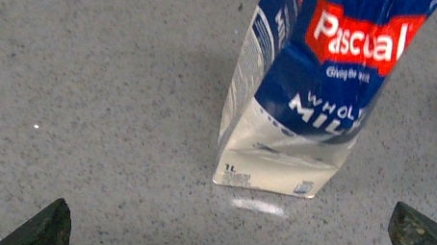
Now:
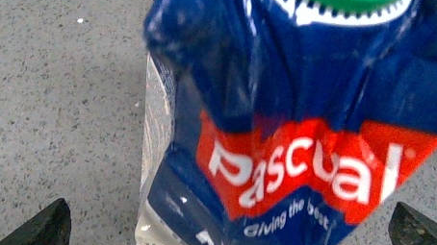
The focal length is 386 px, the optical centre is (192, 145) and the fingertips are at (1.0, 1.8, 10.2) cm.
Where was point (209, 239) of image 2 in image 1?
[298, 102]
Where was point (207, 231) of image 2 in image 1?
[298, 93]
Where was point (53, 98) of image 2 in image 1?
[157, 70]
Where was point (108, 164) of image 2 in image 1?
[195, 121]
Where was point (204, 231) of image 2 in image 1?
[296, 95]
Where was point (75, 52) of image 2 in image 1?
[175, 41]
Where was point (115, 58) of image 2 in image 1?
[204, 48]
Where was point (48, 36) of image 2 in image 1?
[155, 28]
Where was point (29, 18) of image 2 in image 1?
[142, 14]
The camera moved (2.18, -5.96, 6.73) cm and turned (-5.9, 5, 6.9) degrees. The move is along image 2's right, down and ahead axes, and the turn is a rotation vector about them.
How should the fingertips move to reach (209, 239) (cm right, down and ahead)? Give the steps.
Match in image 1: (298, 102)
Lens distortion: small
Corrected for the turn = (298, 102) rotated by (5.9, -5, -6.9) degrees = (256, 52)
Parallax in y = 52 - 239 = -187 px
Pixels from centre = 52 - 145 = -93 px
Depth = (focal length * move down - pixels from centre * move ahead) / parallax = (386 * (-5.96) - (-93) * 6.73) / (-187) = (-2300.56 - (-625.89)) / (-187) = -1674.67 / (-187) = 9.0 cm
Right of the camera = (x - centre x) * depth / focal length = (209 - 192) * 9.0 / 386 = 0.4 cm
Down from the camera = (y - centre y) * depth / focal length = (239 - 145) * 9.0 / 386 = 2.2 cm
From the fingertips = (right, down, depth) - fingertips = (0.4, 2.2, 9.0) - (1.0, 1.8, 10.2) = (-0.6, 0.4, -1.2) cm
Is that point where the fingertips would close? yes
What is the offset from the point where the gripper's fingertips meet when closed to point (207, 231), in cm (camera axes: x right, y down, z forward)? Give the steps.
Match in image 1: (298, 93)
Lens distortion: small
Corrected for the turn = (298, 93) rotated by (5.9, -5, -6.9) degrees = (255, 43)
Parallax in y = 43 - 231 = -188 px
Pixels from centre = 43 - 145 = -102 px
Depth = (focal length * move down - pixels from centre * move ahead) / parallax = (386 * (-5.96) - (-102) * 6.73) / (-188) = (-2300.56 - (-686.46)) / (-188) = -1614.1 / (-188) = 8.6 cm
Right of the camera = (x - centre x) * depth / focal length = (207 - 192) * 8.6 / 386 = 0.3 cm
Down from the camera = (y - centre y) * depth / focal length = (231 - 145) * 8.6 / 386 = 1.9 cm
From the fingertips = (right, down, depth) - fingertips = (0.3, 1.9, 8.6) - (1.0, 1.8, 10.2) = (-0.7, 0.1, -1.6) cm
Is that point where the fingertips would close? yes
